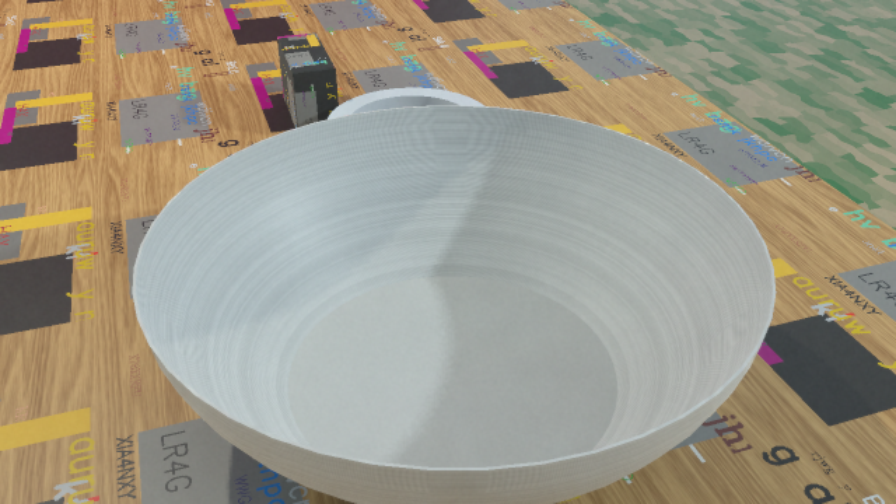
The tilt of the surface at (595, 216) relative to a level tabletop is 55°.
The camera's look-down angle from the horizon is 34°.
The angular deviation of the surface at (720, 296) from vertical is 29°.
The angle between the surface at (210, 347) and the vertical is 40°.
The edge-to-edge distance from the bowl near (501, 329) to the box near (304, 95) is 0.14 m.
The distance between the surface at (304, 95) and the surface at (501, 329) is 0.23 m.
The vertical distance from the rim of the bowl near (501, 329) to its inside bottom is 0.07 m.
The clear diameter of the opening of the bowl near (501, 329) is 0.23 m.
